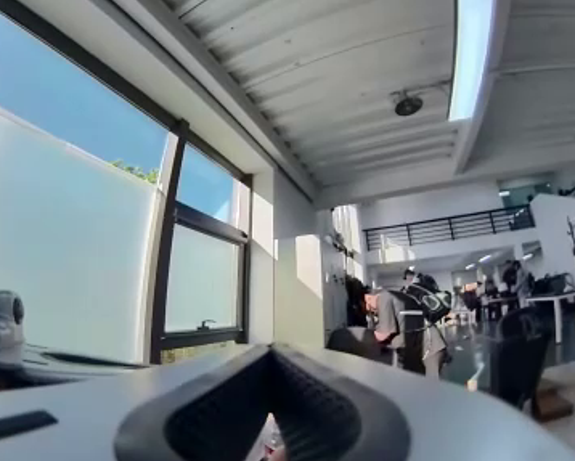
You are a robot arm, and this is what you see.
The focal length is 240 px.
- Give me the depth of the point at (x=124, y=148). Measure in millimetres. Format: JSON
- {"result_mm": 1240}
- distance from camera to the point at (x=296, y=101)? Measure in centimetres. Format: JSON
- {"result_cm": 183.0}
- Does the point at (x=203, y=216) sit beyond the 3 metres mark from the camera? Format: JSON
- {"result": false}
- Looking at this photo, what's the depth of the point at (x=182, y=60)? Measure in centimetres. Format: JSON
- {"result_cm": 121.1}
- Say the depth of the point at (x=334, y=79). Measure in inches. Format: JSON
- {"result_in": 63.5}
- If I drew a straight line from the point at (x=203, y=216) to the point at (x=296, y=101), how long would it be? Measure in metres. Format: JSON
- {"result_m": 1.178}
